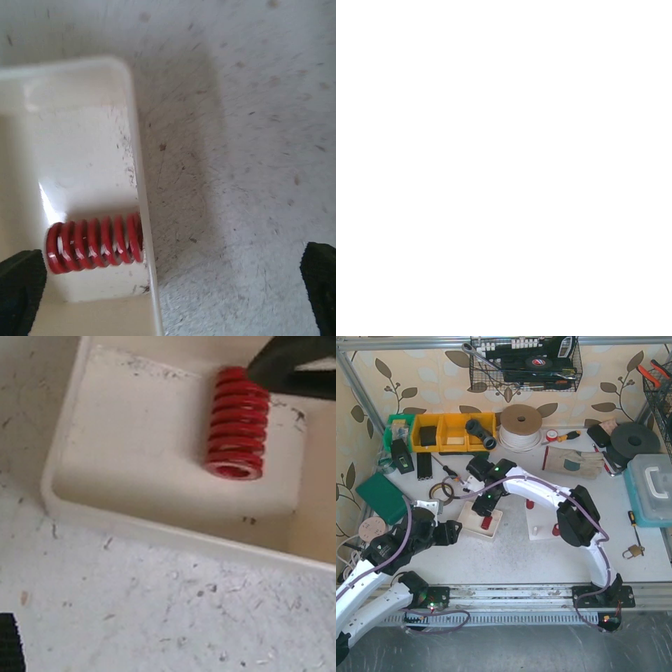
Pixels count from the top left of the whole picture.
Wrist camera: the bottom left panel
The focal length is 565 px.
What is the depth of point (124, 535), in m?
0.27
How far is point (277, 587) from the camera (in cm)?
29.6
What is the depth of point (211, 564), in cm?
28.5
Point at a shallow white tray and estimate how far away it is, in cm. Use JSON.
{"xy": [115, 488], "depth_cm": 27.7}
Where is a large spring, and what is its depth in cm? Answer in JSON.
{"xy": [235, 421], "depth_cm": 27.7}
